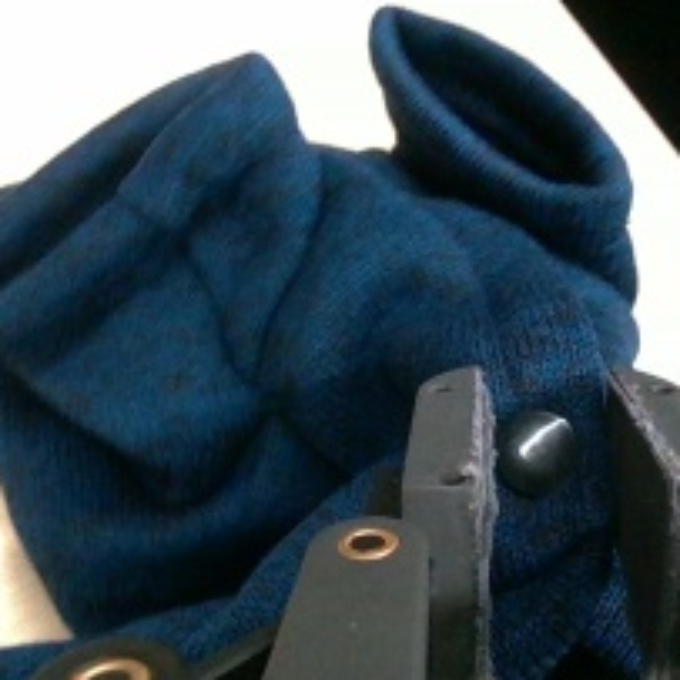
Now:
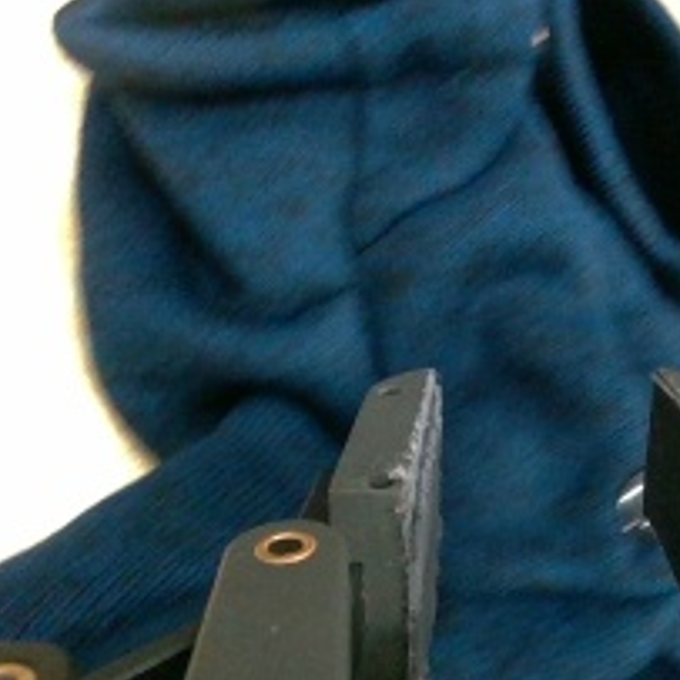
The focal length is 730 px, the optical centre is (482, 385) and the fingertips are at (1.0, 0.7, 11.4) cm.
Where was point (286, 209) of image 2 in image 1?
[171, 385]
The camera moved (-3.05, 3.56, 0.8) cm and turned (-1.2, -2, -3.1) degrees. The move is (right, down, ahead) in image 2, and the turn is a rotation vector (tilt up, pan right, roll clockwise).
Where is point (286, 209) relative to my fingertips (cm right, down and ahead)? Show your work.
In image 1: (171, 385)
Lens distortion: small
With the camera's turn undone = (171, 385) rotated by (1.2, 2, 3.1) degrees = (201, 354)
Shift in y = 354 - 209 = 145 px
Pixels from centre = 354 - 385 = -31 px
Depth = (focal length × move down - pixels from centre × move ahead) / shift = (730 × 3.56 - (-31) × 0.8) / 145 = (2598.8 - (-24.8)) / 145 = 2623.6 / 145 = 18.1 cm
Right of the camera = (x - centre x) × depth / focal length = (286 - 482) × 18.1 / 730 = -4.9 cm
Down from the camera = (y - centre y) × depth / focal length = (209 - 385) × 18.1 / 730 = -4.4 cm
From the fingertips = (right, down, depth) - fingertips = (-4.9, -4.4, 18.1) - (1.0, 0.7, 11.4) = (-5.9, -5.1, 6.7) cm
Between the fingers? no
